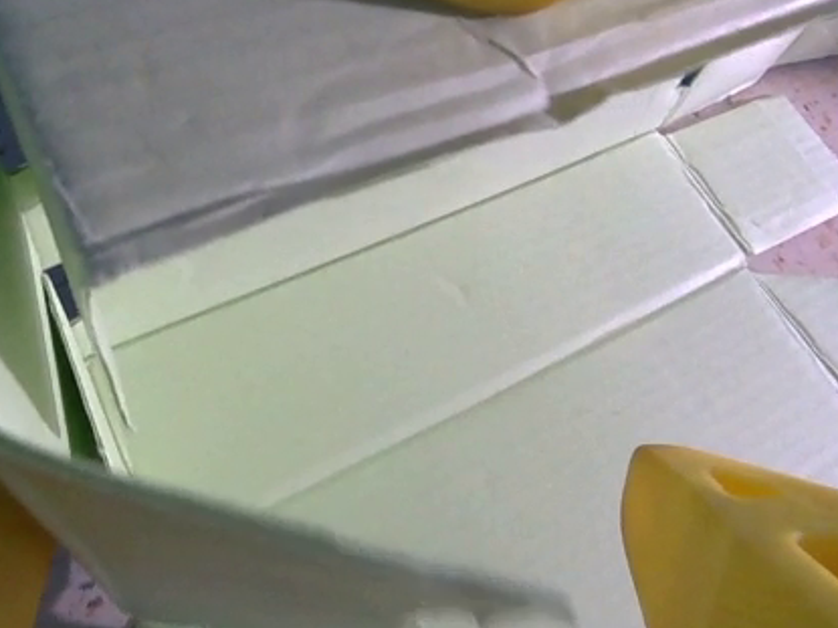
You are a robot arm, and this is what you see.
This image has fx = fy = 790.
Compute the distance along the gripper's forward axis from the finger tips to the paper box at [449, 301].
About 2.8 inches.
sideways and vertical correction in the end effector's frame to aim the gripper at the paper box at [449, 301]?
Move the gripper 0.9 inches right and 0.9 inches down.
